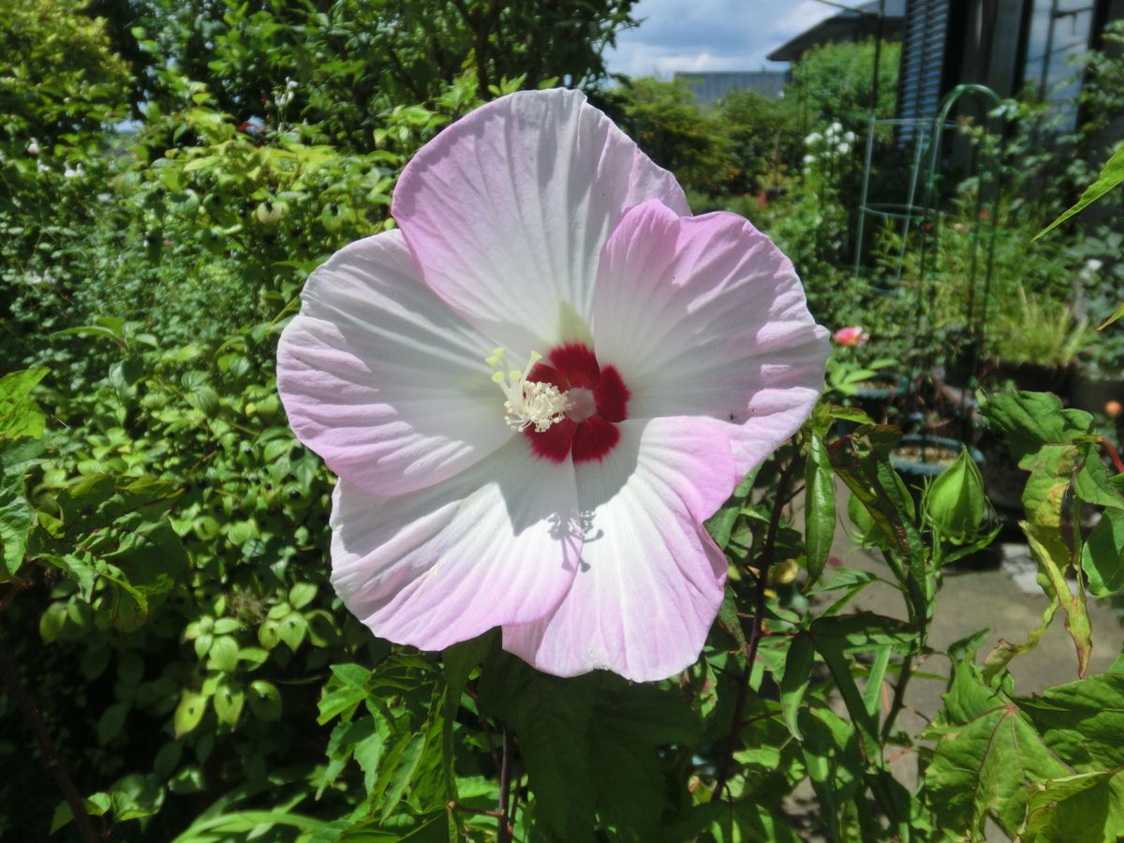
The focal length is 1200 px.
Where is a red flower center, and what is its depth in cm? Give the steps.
Position in the image: (583, 406)
Edge pixels: (578, 462), (581, 344)
Span in pixels = √((581 - 578)² + (462 - 344)²) = 118 px
Physical span ≈ 4.4 cm
Distance = focal length × physical span / span in pixels = 1200 × 4.4 / 118 = 44.7 cm
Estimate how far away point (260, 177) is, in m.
0.68
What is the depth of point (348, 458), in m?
0.40
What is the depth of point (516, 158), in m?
0.41
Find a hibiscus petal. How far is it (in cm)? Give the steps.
Position in the image: (524, 213)
Edge pixels: (450, 304), (602, 113)
Span in pixels = √((602 - 450)² + (304 - 113)²) = 244 px
Physical span ≈ 8.4 cm
Distance = focal length × physical span / span in pixels = 1200 × 8.4 / 244 = 41.3 cm
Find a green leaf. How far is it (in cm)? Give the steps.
Position in the image: (819, 507)
Edge pixels: (814, 584), (819, 433)
Span in pixels = √((819 - 814)² + (584 - 433)²) = 151 px
Physical span ≈ 5.0 cm
Distance = focal length × physical span / span in pixels = 1200 × 5.0 / 151 = 39.7 cm
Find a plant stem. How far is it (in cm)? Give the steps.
Position in the image: (754, 628)
Edge pixels: (720, 797), (798, 453)
Span in pixels = √((798 - 720)² + (797 - 453)²) = 353 px
Physical span ≈ 13.3 cm
Distance = focal length × physical span / span in pixels = 1200 × 13.3 / 353 = 45.2 cm
